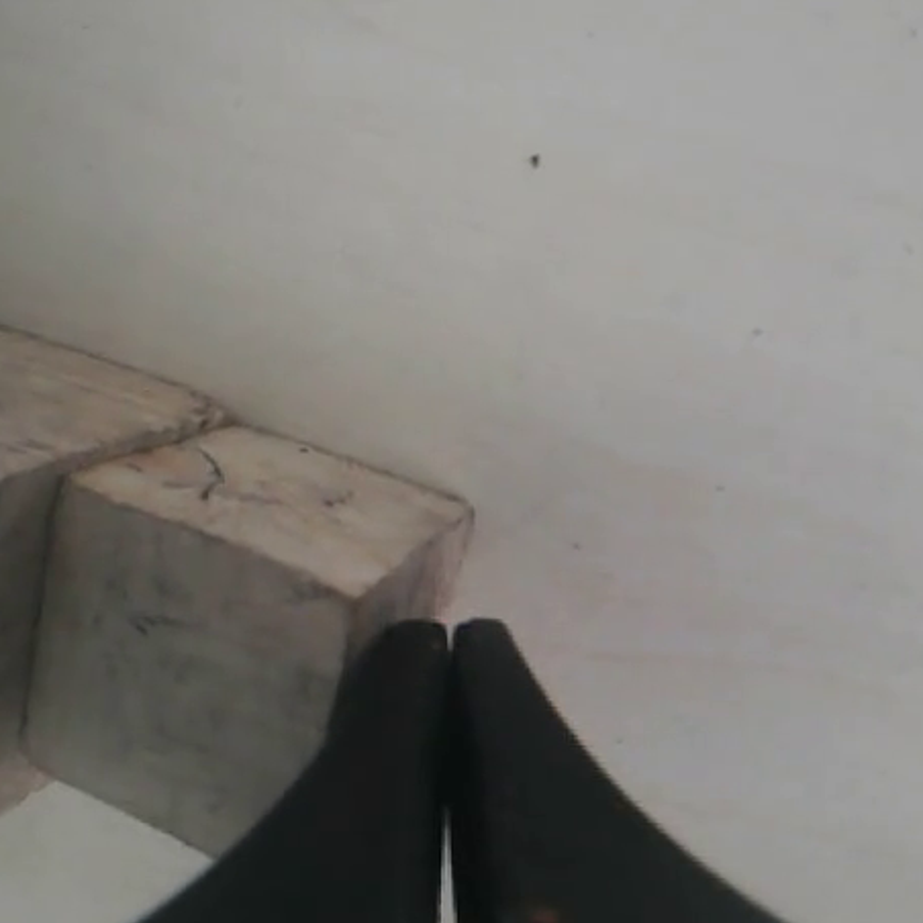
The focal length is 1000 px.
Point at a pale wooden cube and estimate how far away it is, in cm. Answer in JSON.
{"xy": [231, 562], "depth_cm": 11.1}
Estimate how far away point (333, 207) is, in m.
0.145
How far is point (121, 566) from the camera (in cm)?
11.7
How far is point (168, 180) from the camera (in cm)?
15.3
